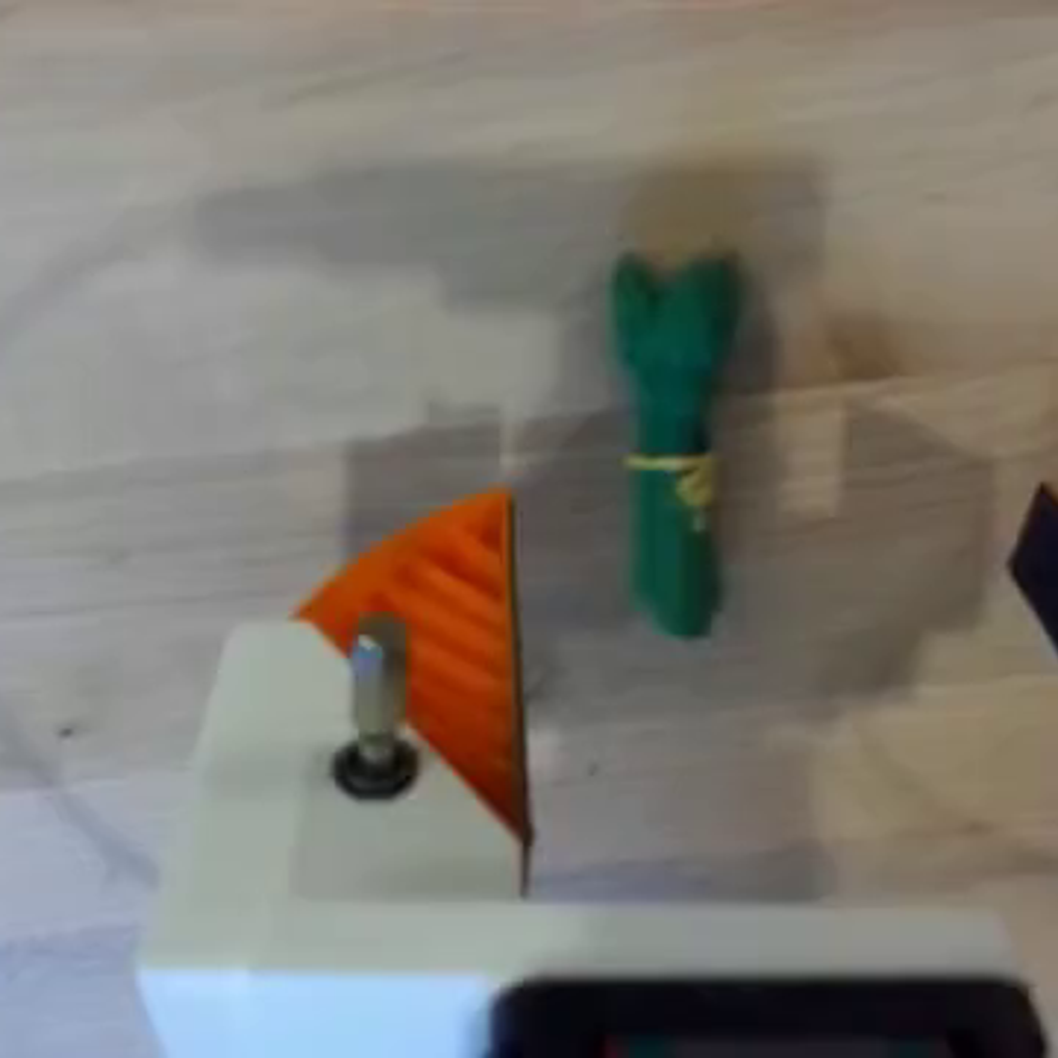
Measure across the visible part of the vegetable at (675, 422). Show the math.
Physical size ≈ 10.3 cm
Edges: (675, 254), (675, 636)
Size in the image = 636 - 254 = 382 px
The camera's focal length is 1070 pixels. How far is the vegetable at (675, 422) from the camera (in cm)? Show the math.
Distance from the camera = focal length * physical size / size in the image = 1070 * 10.3 / 382 = 28.9 cm
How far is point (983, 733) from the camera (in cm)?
30.8
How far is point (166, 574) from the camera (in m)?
0.297
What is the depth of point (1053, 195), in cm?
29.0
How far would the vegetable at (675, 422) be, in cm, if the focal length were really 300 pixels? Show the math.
Distance from the camera = focal length * physical size / size in the image = 300 * 10.3 / 382 = 8.1 cm
